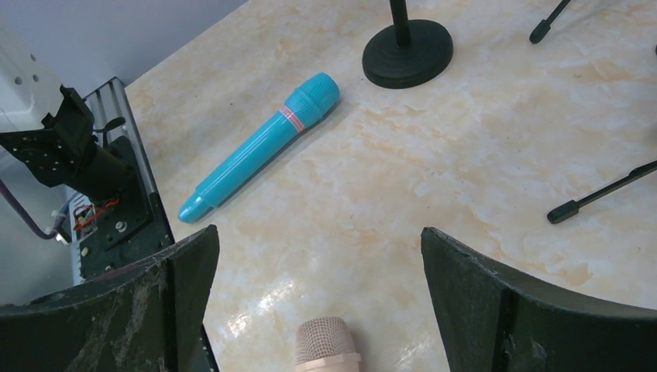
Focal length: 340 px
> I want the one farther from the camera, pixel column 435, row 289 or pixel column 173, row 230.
pixel column 173, row 230
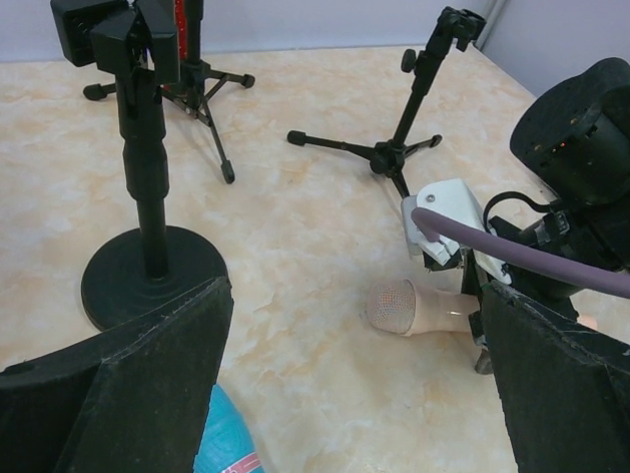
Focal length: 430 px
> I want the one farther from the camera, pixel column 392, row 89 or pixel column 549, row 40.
pixel column 549, row 40
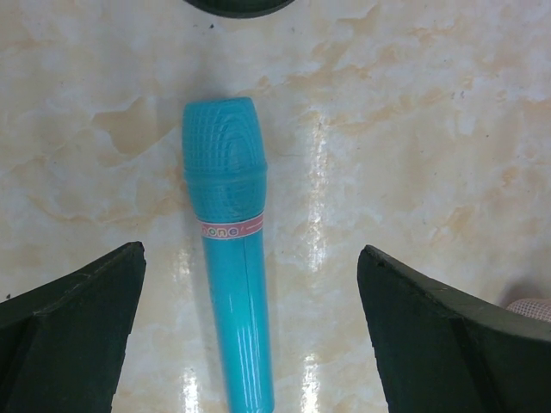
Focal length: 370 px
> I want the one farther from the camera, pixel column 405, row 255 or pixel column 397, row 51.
pixel column 405, row 255
